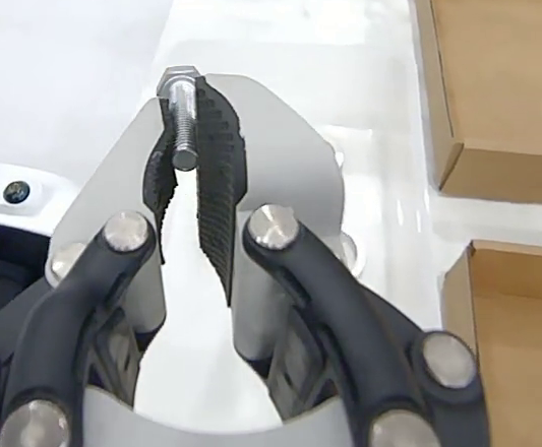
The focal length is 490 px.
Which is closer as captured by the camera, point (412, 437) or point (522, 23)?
point (412, 437)

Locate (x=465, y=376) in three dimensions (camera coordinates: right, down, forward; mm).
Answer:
(27, 21, 77)

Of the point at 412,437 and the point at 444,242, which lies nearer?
the point at 412,437

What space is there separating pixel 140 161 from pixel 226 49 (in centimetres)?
44.0

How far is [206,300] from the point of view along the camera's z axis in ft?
1.28

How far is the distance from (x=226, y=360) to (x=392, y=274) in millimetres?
139

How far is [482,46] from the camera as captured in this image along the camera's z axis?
493 mm

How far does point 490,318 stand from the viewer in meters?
0.38

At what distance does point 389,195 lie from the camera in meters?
0.43

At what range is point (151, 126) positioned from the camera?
0.376ft

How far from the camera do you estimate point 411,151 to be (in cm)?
44.4

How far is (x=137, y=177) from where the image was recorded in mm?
101

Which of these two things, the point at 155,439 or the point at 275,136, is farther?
the point at 275,136

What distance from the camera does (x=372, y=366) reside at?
0.240ft

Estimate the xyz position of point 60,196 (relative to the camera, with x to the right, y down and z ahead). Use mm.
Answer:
(-382, -41, 847)

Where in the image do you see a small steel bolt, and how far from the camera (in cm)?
(181, 116), 12.3 cm

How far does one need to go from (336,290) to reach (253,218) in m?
0.02

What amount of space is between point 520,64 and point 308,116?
0.728ft
